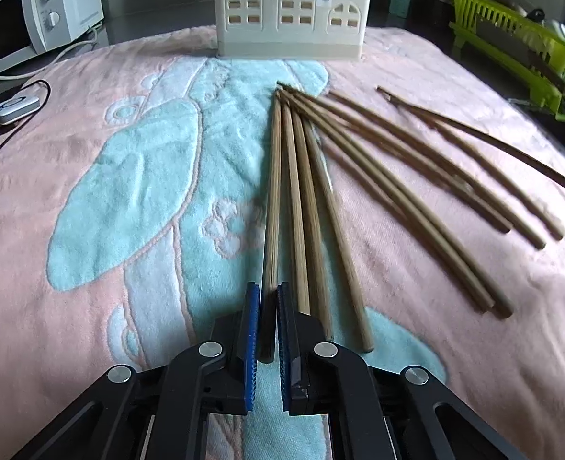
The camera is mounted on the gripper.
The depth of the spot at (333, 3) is 10.7 inches.
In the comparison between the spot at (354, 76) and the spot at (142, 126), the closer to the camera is the spot at (142, 126).
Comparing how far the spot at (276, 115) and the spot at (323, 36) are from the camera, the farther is the spot at (323, 36).
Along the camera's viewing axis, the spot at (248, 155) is 7.9 inches out.
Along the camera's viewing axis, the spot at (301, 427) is 4.1 inches out.
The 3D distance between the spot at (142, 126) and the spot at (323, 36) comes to 9.6 inches.
